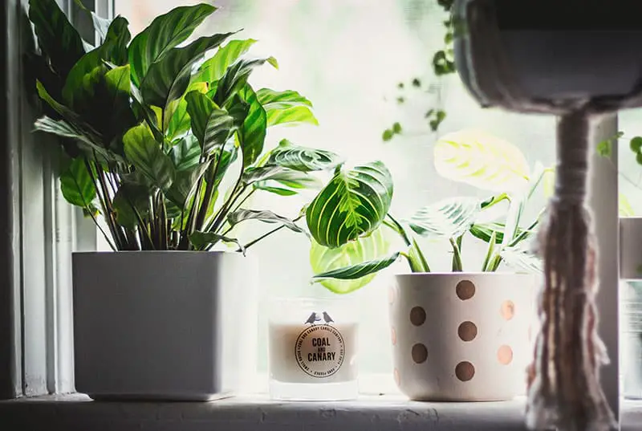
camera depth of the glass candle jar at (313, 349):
119.0 cm
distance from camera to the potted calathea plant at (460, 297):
115.8 cm
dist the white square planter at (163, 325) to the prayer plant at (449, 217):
28.3 cm
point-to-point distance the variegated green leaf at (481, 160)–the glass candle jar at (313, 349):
23.9 cm
